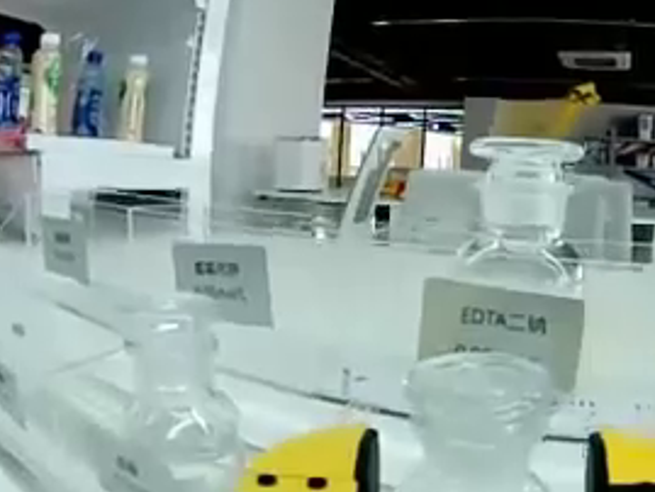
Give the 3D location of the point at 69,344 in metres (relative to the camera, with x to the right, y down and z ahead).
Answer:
(-0.124, 0.047, 0.218)

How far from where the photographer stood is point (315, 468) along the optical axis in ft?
0.32

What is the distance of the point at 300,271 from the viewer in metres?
0.19

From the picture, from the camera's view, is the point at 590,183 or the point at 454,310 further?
the point at 590,183

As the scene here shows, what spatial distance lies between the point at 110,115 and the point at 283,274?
1.03 meters

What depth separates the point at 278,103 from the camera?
3.12 m

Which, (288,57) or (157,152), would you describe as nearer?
(157,152)

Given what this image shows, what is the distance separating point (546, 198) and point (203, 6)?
3.229 ft

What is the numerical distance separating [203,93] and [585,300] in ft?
3.20

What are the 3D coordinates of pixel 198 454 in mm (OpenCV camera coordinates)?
(-47, 69, 160)

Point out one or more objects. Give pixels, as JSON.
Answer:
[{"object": "clear stepped reagent rack", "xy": [385, 386]}, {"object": "transparent acrylic reagent rack", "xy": [273, 393]}, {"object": "clear glass stoppered reagent bottle", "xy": [476, 478]}]

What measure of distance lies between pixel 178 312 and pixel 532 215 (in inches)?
5.08

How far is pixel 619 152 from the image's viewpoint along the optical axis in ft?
17.72

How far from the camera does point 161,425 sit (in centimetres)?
16.9

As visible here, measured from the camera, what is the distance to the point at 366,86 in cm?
566.5

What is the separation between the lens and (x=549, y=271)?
0.15m

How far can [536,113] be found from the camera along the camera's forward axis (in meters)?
5.11

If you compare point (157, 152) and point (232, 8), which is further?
point (232, 8)
